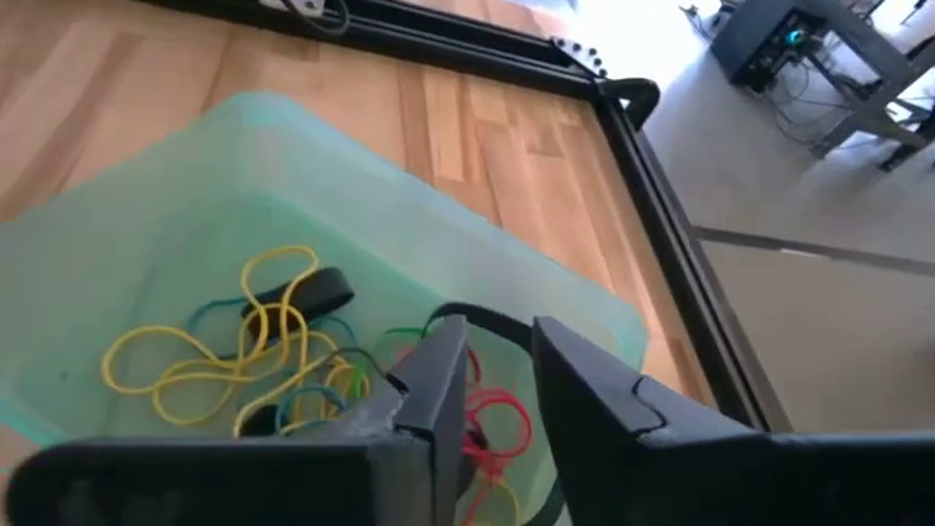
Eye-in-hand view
To put the teal bin seen at (132, 250) dead centre, is aiming the camera a bit more to the right the correct fix?
(A) yes
(B) no
Answer: B
If the camera pans left, does the teal bin seen at (132, 250) leave the frame earlier or later than whatever is at the centre right now?
(A) earlier
(B) later
Answer: B
